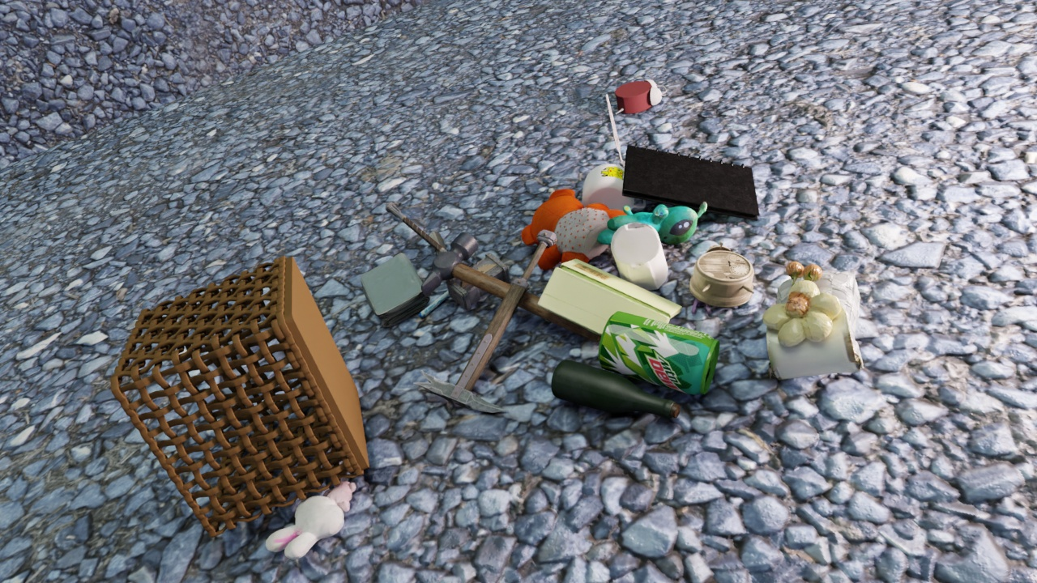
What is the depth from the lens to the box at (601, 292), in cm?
109.9
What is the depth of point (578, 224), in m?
1.236
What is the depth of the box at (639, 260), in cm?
113.4
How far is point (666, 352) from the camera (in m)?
0.949
